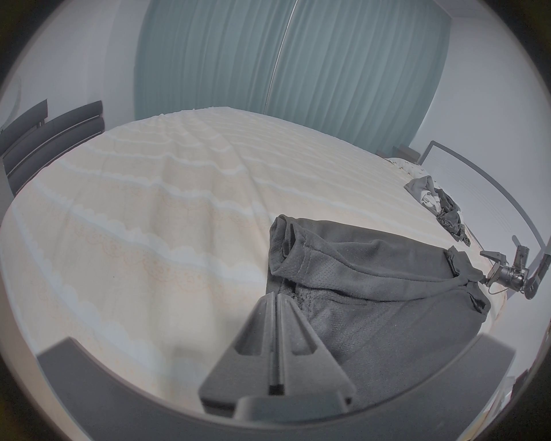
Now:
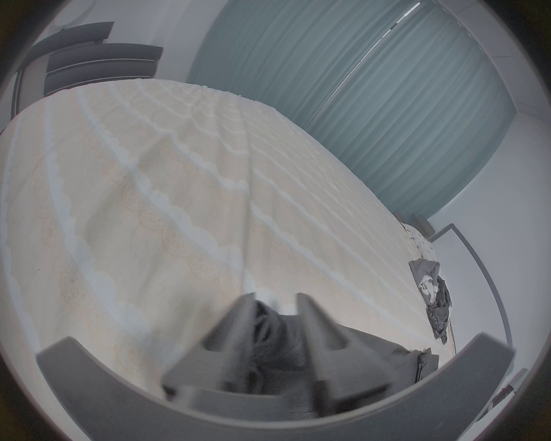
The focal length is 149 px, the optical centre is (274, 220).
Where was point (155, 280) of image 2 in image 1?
[216, 236]
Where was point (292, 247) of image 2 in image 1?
[295, 194]
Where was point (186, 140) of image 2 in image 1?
[182, 156]
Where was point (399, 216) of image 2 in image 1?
[382, 154]
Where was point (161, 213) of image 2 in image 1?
[197, 201]
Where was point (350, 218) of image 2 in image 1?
[333, 165]
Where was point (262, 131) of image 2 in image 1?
[231, 129]
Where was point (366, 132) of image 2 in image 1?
[319, 91]
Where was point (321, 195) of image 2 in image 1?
[301, 156]
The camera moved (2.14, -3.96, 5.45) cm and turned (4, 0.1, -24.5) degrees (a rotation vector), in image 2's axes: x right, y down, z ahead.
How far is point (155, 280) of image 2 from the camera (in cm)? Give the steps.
In image 1: (216, 236)
Lens distortion: too large to triangulate
Depth ≈ 7.9 cm
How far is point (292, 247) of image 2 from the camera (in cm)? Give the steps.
In image 1: (295, 194)
Lens distortion: small
Corrected for the turn = (295, 194) rotated by (-4, -0.1, 24.5) degrees = (301, 215)
Parallax in y = 215 − 247 = -32 px
Pixels from centre = 215 − 220 = -5 px
Depth = (focal length × move down − pixels from centre × move ahead) / parallax = (149 × (-3.96) − (-5) × 5.45) / (-32) = (-590.04 − (-27.25)) / (-32) = -562.79 / (-32) = 17.6 cm
